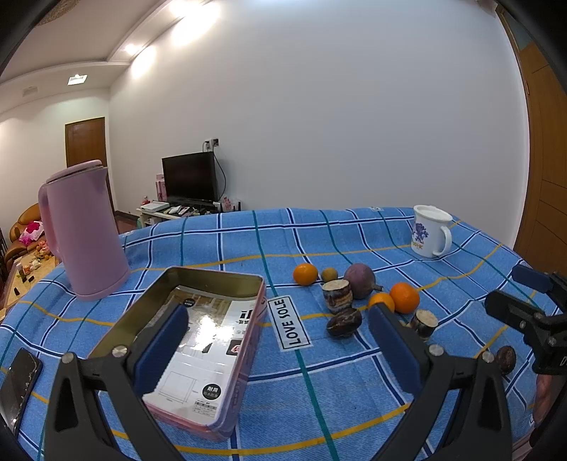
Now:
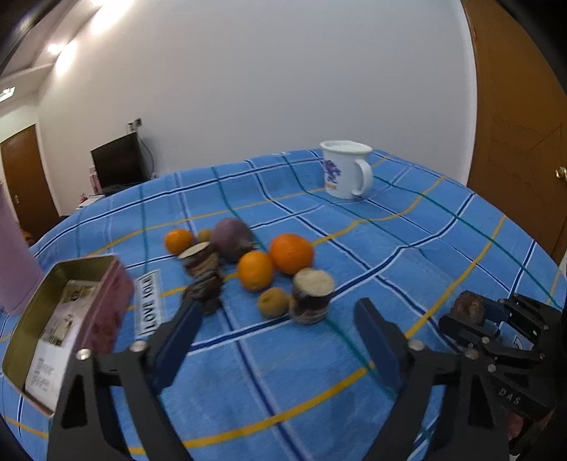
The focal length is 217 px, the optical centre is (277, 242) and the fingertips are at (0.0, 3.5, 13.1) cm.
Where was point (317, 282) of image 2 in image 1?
[428, 318]
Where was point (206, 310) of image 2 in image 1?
[345, 334]
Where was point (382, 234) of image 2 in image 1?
[457, 289]
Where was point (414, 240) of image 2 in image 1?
[478, 296]
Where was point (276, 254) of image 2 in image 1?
[396, 296]
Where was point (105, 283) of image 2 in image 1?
[258, 299]
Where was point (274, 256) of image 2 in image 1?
[395, 298]
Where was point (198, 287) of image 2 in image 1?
[350, 315]
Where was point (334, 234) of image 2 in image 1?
[425, 286]
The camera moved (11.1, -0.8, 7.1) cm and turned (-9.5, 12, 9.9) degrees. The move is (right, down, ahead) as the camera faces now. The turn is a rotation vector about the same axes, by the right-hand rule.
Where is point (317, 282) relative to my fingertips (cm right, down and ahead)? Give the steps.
Match in image 1: (428, 318)
Lens distortion: too large to triangulate
Depth ≈ 17.7 cm
Right of the camera = (x - centre x) * depth / focal length = (317 - 277) * 17.7 / 217 = 3.3 cm
Down from the camera = (y - centre y) * depth / focal length = (282 - 242) * 17.7 / 217 = 3.3 cm
From the fingertips = (right, down, depth) - fingertips = (3.3, 3.3, 17.7) - (0.0, 3.5, 13.1) = (3.3, -0.2, 4.6) cm
Between the fingers? no
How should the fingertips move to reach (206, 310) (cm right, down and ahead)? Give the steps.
Match in image 1: (345, 334)
Lens distortion: too large to triangulate
Depth ≈ 18.4 cm
Right of the camera ≈ -6.5 cm
Down from the camera ≈ 6.2 cm
From the fingertips = (right, down, depth) - fingertips = (-6.5, 6.2, 18.4) - (0.0, 3.5, 13.1) = (-6.5, 2.7, 5.3) cm
Between the fingers? no
